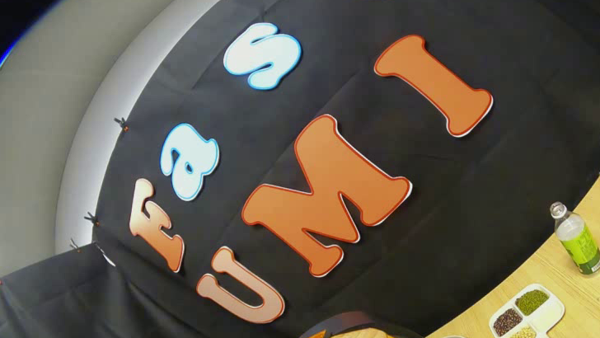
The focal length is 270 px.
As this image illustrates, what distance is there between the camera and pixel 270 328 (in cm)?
77.9

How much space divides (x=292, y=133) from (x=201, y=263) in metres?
0.579

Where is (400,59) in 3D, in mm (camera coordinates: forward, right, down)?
(562, 226, -312)

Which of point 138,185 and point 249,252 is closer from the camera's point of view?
point 249,252

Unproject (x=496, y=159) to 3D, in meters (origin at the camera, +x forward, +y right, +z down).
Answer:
(0.503, 0.457, -0.047)

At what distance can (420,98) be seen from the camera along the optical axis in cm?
55.6

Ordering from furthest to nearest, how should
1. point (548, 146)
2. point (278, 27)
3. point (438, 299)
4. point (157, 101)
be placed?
point (157, 101) → point (278, 27) → point (438, 299) → point (548, 146)

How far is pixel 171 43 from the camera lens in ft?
2.776

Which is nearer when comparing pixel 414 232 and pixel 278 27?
pixel 414 232

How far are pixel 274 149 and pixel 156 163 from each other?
47.3cm

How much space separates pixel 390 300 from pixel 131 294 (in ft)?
3.539

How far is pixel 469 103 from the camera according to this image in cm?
51.7

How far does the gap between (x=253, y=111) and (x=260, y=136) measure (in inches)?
3.20

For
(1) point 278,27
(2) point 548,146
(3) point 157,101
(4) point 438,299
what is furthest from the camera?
(3) point 157,101

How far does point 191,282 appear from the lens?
2.803ft

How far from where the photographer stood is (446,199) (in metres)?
0.553

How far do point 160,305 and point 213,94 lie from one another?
0.994 metres

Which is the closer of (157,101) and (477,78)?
(477,78)

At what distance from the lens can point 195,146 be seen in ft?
2.531

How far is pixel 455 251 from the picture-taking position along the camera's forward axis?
551 mm

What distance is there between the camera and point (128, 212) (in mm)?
929

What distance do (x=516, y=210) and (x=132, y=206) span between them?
1.296m

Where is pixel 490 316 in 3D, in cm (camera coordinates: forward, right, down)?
(42.0, 45.7, 39.1)
